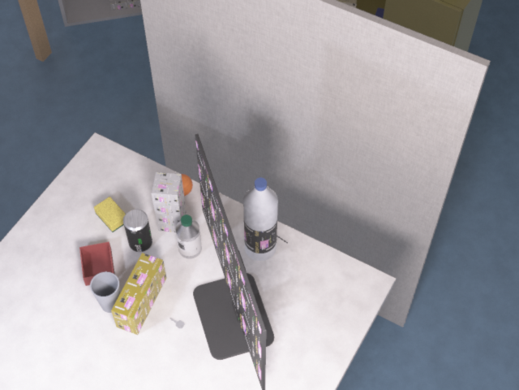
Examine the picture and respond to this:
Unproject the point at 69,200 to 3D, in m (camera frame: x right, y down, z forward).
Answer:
(-0.544, 0.015, 2.442)

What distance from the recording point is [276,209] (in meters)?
2.16

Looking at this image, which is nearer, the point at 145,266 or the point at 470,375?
the point at 145,266

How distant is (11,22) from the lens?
405.9 cm

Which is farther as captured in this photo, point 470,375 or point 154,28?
point 470,375

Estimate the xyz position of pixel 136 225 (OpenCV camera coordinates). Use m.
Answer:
(-0.324, 0.080, 2.251)

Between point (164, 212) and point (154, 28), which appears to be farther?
point (154, 28)

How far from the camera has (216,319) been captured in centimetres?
222.3

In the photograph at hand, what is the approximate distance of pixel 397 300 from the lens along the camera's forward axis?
304.4 cm

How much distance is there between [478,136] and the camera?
3.68 m

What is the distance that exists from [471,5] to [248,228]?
1.25 metres

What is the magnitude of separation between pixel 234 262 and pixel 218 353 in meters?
0.39

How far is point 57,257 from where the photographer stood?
233.8cm

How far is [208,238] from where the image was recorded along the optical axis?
2.37m

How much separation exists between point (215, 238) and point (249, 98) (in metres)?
0.61

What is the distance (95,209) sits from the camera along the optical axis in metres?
2.39

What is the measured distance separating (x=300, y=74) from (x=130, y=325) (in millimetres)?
826
